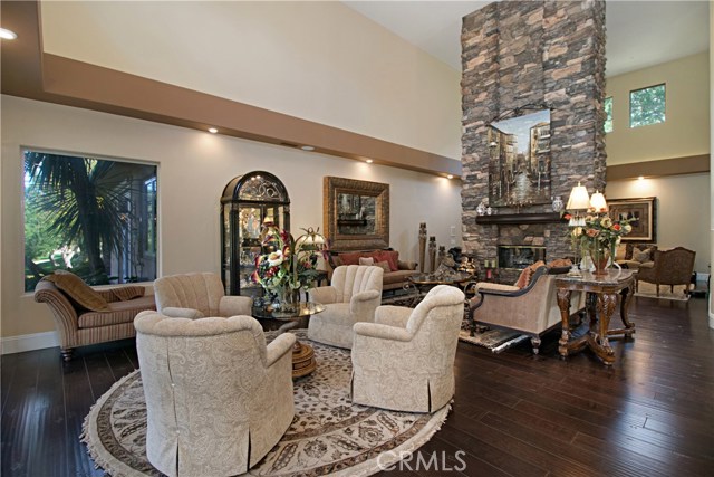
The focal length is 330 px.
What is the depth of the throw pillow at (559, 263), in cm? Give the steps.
Edge pixels: (547, 264), (572, 262)
Real size ≈ 30.8 cm
Apparent size = √((572 − 547)² + (264 − 262)²) = 25 px
Depth = focal length × real size / apparent size = 330 × 30.8 / 25 = 406.6 cm
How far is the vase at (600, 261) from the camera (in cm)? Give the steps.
Edge pixels: (600, 249), (600, 276)
Real size ≈ 32.8 cm
Apparent size = 276 − 249 = 27 px
Depth = focal length × real size / apparent size = 330 × 32.8 / 27 = 400.9 cm
